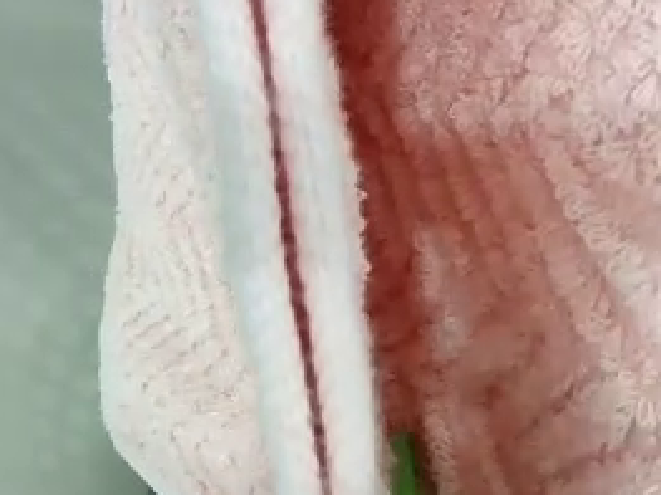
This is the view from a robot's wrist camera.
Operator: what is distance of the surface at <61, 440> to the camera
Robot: 520 millimetres.
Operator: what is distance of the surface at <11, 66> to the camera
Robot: 459 millimetres.
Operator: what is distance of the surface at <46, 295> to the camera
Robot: 496 millimetres.
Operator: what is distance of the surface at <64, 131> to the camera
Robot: 477 millimetres.
